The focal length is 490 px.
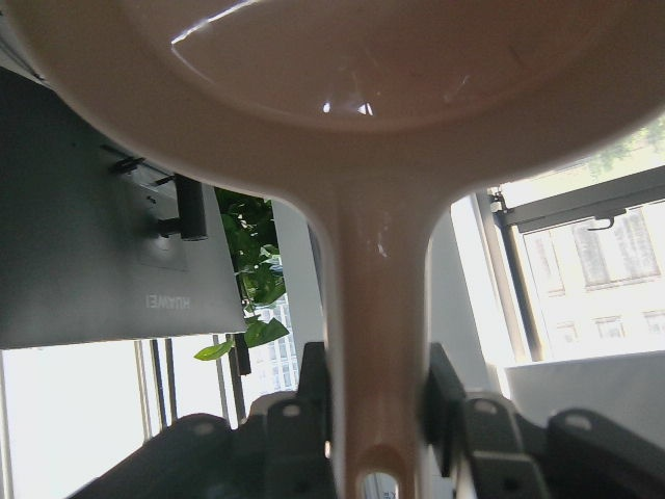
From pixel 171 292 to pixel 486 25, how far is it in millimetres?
668

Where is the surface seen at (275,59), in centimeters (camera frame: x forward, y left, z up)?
(17.0, 2.3, 6.6)

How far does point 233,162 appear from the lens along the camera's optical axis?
147mm

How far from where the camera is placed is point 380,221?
0.13 metres

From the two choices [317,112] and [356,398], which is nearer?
[356,398]

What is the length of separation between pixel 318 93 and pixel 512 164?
0.235 ft

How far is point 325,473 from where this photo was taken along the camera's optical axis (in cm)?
8.4

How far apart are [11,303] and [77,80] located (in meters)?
0.43

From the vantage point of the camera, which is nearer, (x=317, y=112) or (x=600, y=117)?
(x=600, y=117)

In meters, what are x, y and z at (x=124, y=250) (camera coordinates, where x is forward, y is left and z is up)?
(0.658, 0.294, -0.003)

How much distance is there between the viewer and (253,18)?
0.17m

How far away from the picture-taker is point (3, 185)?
49.9 centimetres

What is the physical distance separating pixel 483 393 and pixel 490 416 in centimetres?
1.1

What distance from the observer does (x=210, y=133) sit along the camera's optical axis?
0.15m

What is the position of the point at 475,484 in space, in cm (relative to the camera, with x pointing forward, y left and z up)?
(8.1, -2.2, -4.0)

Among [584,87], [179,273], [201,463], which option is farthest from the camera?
[179,273]

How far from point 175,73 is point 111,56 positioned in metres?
0.02

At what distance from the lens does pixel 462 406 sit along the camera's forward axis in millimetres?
107

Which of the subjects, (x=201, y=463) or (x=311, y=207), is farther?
(x=311, y=207)

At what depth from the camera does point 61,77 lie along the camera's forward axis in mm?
132

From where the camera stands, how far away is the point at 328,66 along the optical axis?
17.1cm

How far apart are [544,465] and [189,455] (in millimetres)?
73

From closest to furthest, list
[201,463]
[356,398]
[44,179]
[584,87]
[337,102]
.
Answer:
[201,463] < [356,398] < [584,87] < [337,102] < [44,179]
